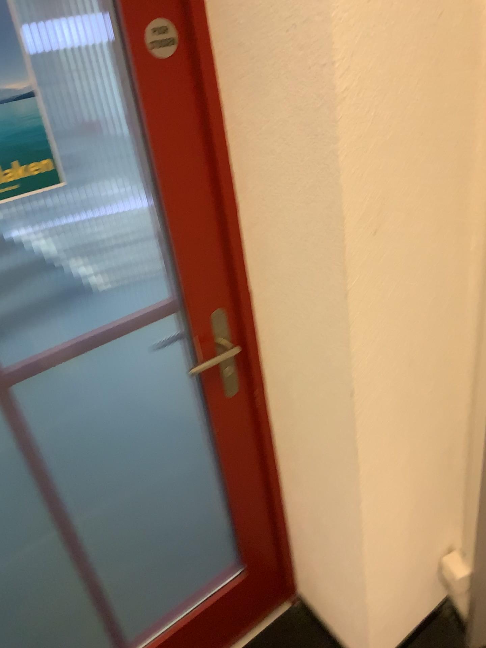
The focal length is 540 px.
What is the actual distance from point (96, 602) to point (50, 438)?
18.2 inches

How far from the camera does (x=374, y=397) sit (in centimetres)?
103

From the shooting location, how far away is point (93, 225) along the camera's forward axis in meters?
2.09

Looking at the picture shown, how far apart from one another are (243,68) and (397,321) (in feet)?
1.69

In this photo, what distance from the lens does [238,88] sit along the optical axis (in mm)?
902

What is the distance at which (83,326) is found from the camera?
137 centimetres

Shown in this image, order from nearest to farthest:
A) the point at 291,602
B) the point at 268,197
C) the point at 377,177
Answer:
the point at 377,177 < the point at 268,197 < the point at 291,602

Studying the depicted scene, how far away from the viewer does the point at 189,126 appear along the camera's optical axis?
976mm

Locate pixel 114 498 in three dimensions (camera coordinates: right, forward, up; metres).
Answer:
(-0.29, 1.21, -0.41)

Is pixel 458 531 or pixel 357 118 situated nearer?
pixel 357 118

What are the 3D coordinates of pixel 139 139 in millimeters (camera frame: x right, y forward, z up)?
(-188, 984, 325)

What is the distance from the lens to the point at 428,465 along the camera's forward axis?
1.27 metres

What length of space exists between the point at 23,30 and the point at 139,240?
1344 millimetres

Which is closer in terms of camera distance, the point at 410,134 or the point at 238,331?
the point at 410,134

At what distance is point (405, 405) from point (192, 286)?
50 centimetres

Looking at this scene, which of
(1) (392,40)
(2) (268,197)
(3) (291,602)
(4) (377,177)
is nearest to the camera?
(1) (392,40)

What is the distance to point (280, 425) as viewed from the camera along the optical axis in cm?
130

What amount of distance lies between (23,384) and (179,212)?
44 centimetres

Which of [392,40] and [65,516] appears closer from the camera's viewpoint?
[392,40]

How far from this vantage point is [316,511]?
1.31 m

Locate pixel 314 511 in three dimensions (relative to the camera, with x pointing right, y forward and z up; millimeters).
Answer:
(177, 1322, -478)

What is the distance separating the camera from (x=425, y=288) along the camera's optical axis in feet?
3.34

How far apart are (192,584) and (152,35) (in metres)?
1.32
